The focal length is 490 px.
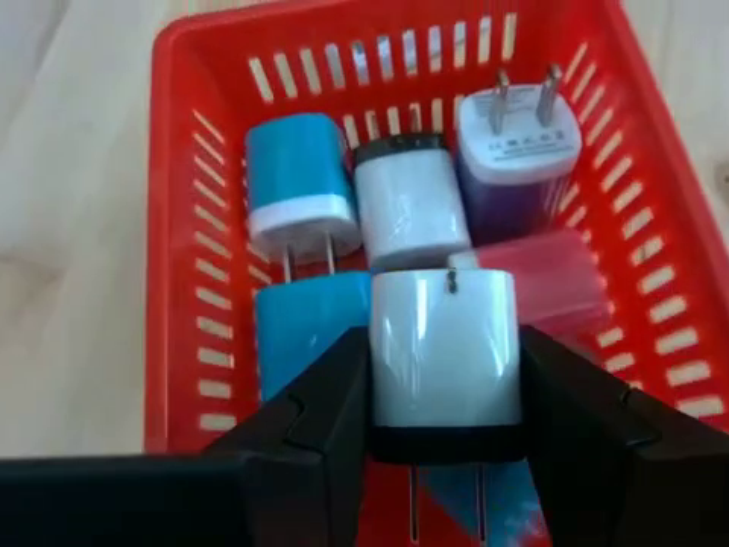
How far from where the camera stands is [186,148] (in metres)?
0.123

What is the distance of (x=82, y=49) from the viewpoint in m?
0.205

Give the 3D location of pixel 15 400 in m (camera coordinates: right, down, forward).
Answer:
(-0.108, 0.039, 0.162)

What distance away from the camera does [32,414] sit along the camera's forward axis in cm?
16.0

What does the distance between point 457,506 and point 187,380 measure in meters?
0.066

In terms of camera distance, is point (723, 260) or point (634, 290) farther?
point (634, 290)

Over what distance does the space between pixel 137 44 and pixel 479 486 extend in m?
0.204

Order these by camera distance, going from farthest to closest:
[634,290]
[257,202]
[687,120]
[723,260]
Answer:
[687,120], [257,202], [634,290], [723,260]

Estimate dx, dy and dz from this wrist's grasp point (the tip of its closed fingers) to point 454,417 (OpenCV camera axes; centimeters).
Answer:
(-0.3, 0.8, -2.0)

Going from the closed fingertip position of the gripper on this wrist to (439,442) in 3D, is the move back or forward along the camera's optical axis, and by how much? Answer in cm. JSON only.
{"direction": "back", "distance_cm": 2.0}

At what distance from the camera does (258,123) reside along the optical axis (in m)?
0.148

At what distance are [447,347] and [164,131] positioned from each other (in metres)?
0.081

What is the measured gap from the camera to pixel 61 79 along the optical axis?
20.1 cm

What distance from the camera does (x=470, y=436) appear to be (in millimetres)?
88

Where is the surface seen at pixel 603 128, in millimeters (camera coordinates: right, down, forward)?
(58, -35, 114)

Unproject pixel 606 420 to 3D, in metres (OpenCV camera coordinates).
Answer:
(0.032, 0.019, 0.063)

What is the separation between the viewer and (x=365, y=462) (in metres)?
0.093

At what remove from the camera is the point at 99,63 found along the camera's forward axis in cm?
20.2

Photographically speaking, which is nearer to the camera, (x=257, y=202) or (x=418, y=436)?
(x=418, y=436)

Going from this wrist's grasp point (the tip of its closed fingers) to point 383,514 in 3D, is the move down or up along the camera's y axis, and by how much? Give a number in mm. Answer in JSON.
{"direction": "down", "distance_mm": 45}

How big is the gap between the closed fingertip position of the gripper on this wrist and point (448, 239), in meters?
0.032

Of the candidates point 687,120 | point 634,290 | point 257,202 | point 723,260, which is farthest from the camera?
point 687,120

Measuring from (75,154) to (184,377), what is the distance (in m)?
0.123

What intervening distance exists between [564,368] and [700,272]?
36 mm

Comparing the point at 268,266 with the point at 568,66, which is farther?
the point at 268,266

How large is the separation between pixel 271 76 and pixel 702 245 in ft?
0.376

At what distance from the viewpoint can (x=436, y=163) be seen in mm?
133
